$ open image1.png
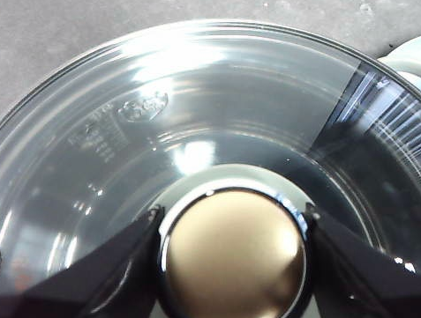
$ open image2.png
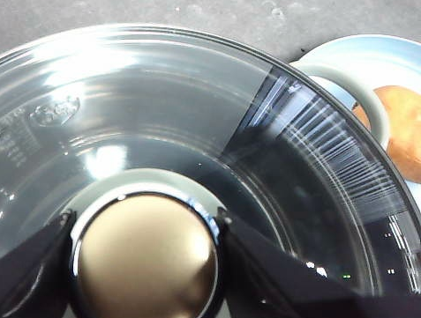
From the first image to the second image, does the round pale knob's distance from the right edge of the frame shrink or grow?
grow
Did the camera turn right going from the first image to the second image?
yes
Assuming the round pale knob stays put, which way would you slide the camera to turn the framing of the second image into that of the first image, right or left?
left
